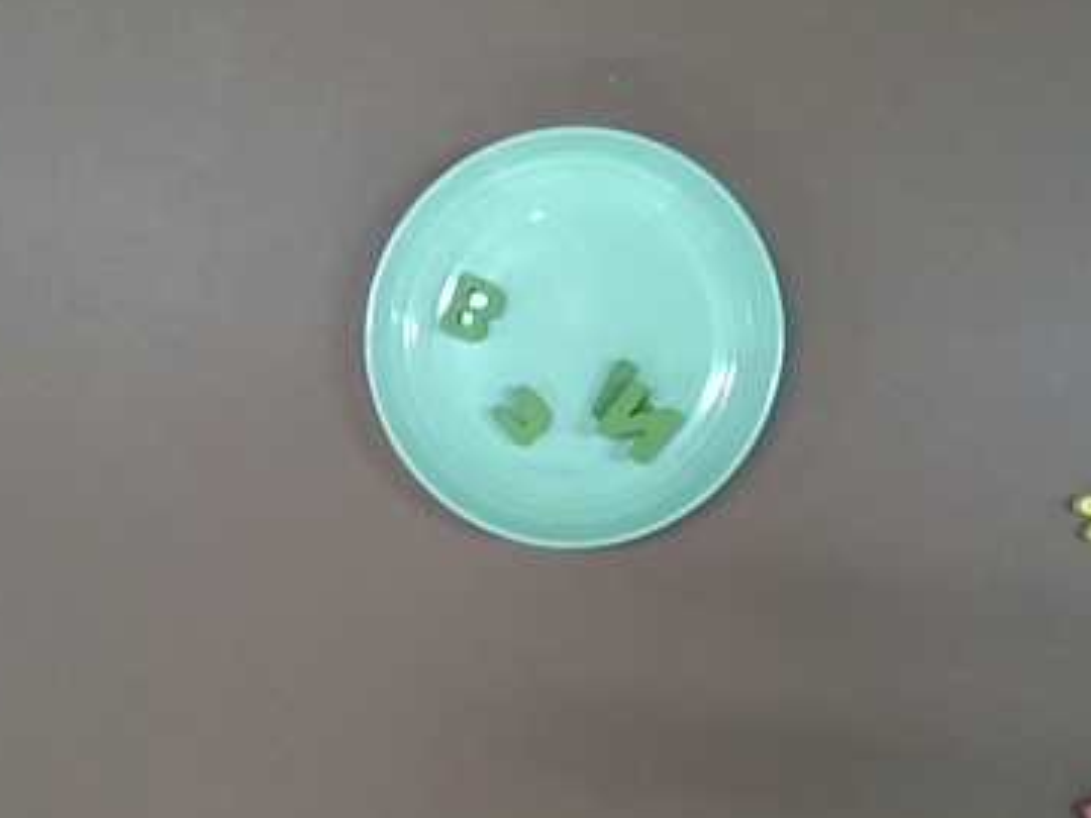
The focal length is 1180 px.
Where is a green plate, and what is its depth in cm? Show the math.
Pixel: (571, 252)
Opposite edges: (575, 128), (575, 546)
Size in the image = 546 - 128 = 418 px
True size: about 19.8 cm
Distance from the camera = focal length * true size / size in the image = 1180 * 19.8 / 418 = 55.9 cm
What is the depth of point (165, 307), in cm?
59.2
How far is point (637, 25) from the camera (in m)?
0.564
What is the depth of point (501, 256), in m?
0.576
